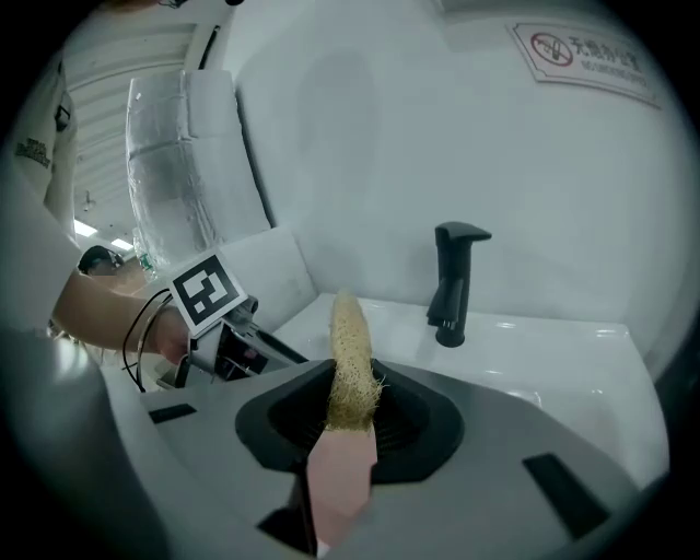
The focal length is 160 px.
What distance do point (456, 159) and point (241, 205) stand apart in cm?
52.9

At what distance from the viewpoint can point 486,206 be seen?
0.187 metres

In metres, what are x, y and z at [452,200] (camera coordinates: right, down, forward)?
(0.154, -0.121, 0.215)

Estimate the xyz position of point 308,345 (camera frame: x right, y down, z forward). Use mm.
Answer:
(-91, 140, 336)

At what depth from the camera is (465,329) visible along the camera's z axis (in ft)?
0.784

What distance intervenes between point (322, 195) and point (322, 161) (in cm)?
7.6

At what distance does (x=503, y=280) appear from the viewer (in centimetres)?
21.1

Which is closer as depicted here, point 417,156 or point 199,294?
point 199,294

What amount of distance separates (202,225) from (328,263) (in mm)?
360

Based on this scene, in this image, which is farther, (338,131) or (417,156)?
(338,131)

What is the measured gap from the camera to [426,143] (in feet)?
0.647

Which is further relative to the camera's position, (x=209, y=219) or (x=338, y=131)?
(x=209, y=219)

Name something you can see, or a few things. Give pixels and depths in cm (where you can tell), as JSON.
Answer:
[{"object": "sponge", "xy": [351, 356], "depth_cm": 9.6}, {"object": "plate", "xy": [341, 480]}, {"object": "faucet", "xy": [453, 281], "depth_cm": 16.8}]

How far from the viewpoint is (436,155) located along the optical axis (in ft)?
0.647

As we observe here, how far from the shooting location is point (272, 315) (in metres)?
0.433

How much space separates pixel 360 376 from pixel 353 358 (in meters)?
0.012

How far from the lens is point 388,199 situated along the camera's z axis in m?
0.277

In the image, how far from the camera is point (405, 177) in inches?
9.52
